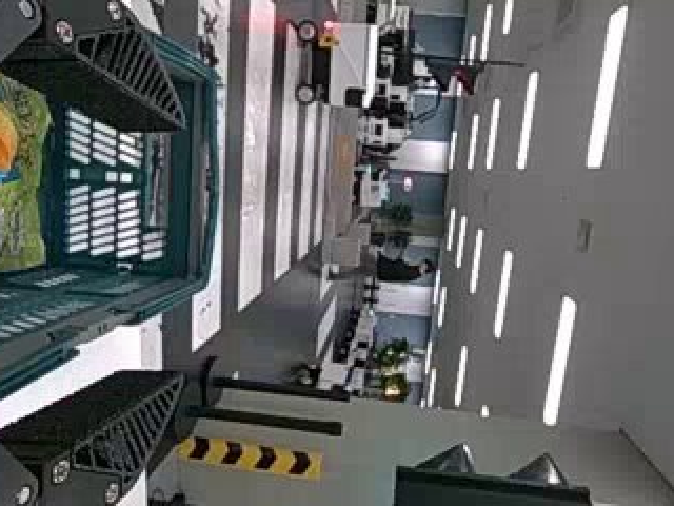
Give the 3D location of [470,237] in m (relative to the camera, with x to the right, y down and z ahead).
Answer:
(2.790, -0.330, 9.438)

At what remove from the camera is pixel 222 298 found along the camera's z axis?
298.3 centimetres

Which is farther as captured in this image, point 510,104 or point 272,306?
point 510,104

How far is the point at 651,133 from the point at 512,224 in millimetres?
3388

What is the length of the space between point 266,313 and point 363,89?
2.214 meters

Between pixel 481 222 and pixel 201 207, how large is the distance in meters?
8.645

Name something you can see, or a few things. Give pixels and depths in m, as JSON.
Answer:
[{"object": "green bag", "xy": [24, 180], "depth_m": 0.371}, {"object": "basket", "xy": [192, 169], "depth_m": 0.421}]

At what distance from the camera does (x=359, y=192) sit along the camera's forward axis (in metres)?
9.209

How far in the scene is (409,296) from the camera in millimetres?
13826

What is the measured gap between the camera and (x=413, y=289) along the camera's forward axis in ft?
45.340

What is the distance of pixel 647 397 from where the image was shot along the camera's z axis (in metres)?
2.703

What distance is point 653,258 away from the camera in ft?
9.121

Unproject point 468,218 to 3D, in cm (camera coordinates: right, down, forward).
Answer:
(291.5, -76.9, 1001.4)

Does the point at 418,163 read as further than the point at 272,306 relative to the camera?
Yes

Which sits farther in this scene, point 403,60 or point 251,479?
point 403,60

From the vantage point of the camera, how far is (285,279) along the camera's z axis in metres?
4.624

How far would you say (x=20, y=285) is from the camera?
0.374m

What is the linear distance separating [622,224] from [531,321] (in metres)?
2.065
